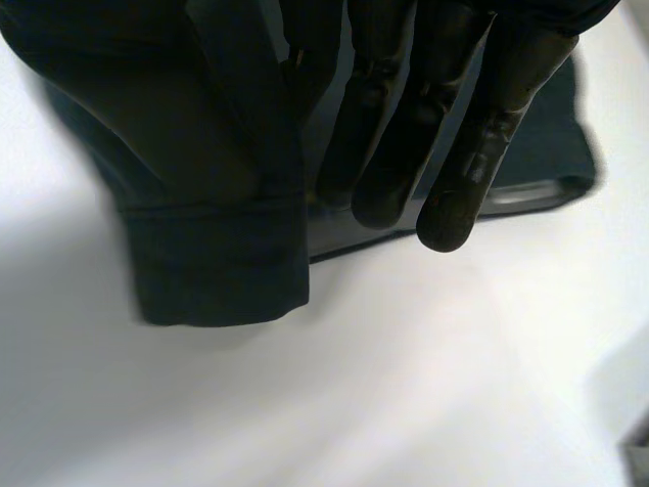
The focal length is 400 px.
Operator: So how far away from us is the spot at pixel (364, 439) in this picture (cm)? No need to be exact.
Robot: 19 centimeters
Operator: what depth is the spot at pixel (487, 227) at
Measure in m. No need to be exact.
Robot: 0.28 meters
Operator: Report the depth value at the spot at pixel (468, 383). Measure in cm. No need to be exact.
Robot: 23 centimeters
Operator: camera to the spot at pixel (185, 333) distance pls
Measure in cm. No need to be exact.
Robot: 17 centimeters
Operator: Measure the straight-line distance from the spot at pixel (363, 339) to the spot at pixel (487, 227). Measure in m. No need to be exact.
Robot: 0.13 meters
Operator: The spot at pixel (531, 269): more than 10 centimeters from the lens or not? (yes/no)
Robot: yes
